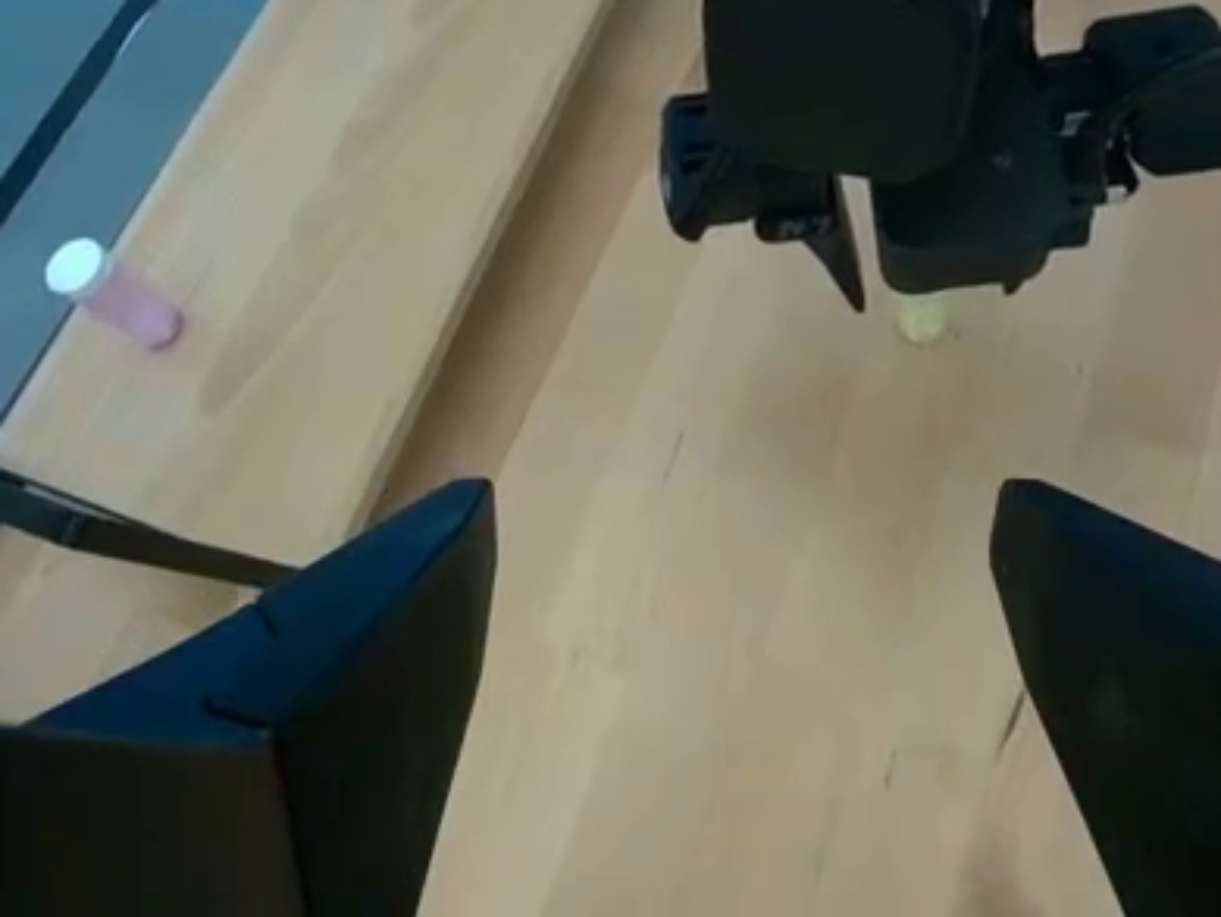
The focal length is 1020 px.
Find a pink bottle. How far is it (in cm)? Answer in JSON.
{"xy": [114, 292], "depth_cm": 44.9}
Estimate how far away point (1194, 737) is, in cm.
7.3
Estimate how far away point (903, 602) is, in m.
0.414
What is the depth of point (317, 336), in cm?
47.1
